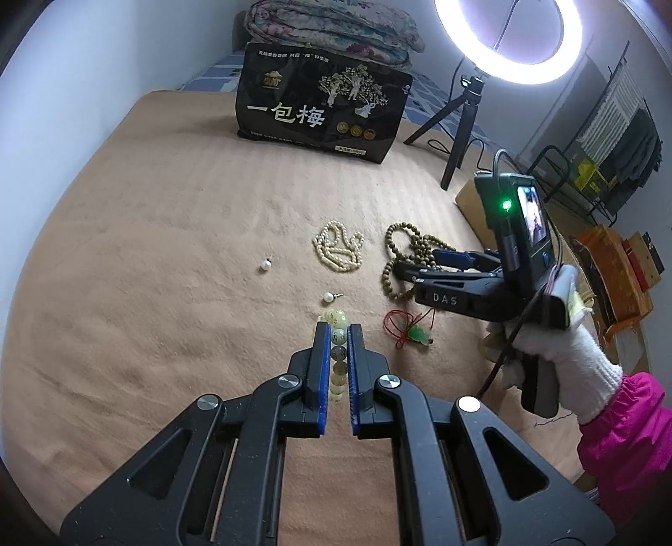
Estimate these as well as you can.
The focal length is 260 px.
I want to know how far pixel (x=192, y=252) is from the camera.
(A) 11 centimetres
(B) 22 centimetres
B

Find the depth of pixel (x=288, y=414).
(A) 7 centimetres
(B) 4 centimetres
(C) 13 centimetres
A

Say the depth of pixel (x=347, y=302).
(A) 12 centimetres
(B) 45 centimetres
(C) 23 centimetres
C

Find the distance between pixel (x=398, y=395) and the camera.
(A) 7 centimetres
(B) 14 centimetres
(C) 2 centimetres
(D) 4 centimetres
A

